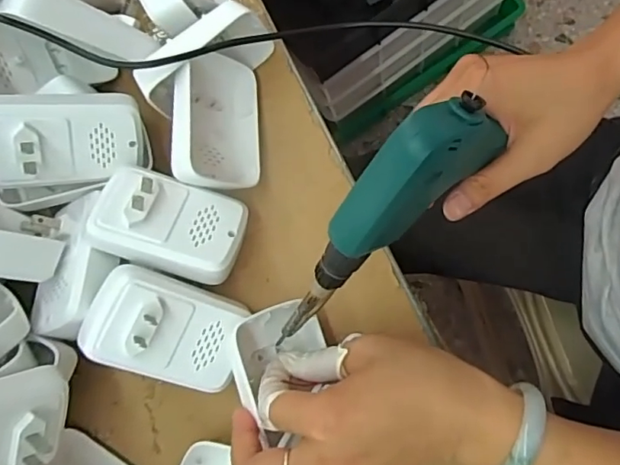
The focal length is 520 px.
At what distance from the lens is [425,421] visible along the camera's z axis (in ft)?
0.903

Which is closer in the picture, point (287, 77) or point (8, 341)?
point (8, 341)

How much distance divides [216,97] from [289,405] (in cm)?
22.6

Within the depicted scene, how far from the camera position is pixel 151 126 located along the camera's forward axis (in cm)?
41.8

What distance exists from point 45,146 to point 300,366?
212mm

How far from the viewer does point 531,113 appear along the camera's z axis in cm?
26.6

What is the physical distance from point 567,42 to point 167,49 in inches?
41.35

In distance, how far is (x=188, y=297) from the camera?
13.69 inches

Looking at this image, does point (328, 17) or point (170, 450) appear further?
point (328, 17)

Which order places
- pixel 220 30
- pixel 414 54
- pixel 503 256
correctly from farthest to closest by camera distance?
pixel 414 54 → pixel 503 256 → pixel 220 30

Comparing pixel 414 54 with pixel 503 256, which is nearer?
pixel 503 256

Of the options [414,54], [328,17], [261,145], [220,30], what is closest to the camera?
[220,30]

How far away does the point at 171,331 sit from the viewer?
342 millimetres

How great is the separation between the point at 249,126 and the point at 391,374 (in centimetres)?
21.2

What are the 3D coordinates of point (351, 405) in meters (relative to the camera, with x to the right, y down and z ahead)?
(0.023, 0.087, 0.274)

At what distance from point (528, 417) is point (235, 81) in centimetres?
30.2

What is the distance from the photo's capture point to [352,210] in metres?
0.261

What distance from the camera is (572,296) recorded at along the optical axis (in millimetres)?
538

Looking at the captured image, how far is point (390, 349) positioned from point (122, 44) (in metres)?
0.266

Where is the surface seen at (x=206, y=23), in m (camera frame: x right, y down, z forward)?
(-0.069, -0.145, 0.362)

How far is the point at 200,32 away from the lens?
36.1cm

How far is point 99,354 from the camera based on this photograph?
0.333 meters

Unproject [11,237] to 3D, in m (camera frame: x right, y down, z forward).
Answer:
(-0.171, 0.000, 0.342)
